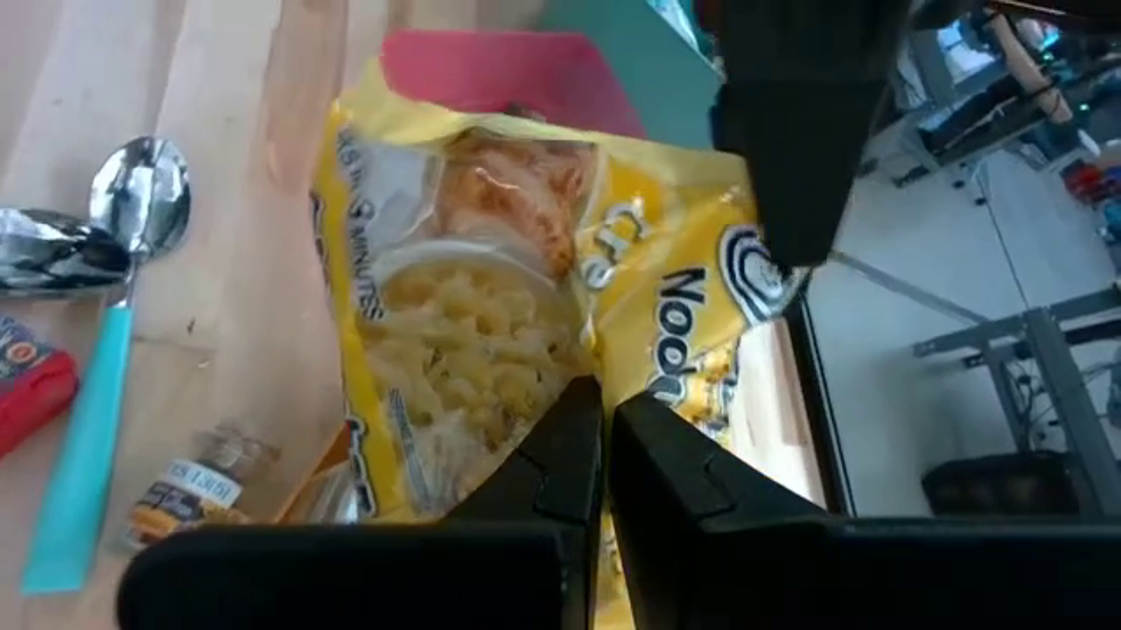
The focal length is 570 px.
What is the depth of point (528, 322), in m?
0.108
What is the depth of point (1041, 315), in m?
2.500
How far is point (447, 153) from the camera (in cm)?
11.4
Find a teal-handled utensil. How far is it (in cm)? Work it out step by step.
Location: (142, 184)
Opposite edges: (71, 589), (152, 136)
Size in pixels = sqrt((152 - 71)^2 + (589 - 136)^2) = 460 px
True size ≈ 18.9 cm
Depth = focal length * true size / size in pixels = 570 * 18.9 / 460 = 23.4 cm
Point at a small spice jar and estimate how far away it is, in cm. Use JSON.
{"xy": [193, 496], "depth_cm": 21.1}
